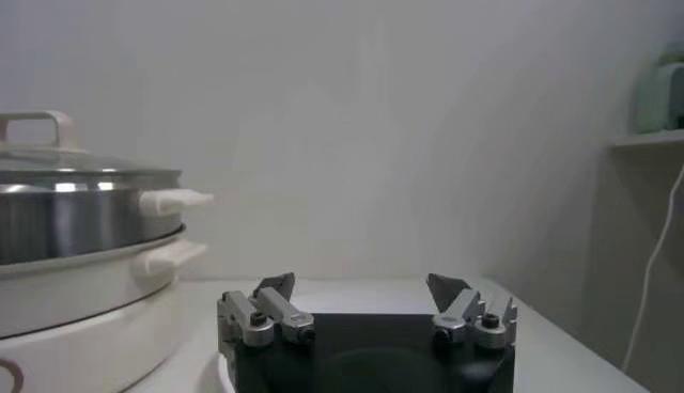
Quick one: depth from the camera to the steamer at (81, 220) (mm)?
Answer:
I'd estimate 296 millimetres.
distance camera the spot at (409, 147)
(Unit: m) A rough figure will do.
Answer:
Somewhere near 0.71 metres.
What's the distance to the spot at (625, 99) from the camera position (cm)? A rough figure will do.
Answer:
I'd say 72 centimetres.
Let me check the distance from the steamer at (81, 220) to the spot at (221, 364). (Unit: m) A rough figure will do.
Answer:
0.20 metres or so.
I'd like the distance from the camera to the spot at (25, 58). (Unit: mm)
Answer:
It's roughly 666 millimetres from the lens.
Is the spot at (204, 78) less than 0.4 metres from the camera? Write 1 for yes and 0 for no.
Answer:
0
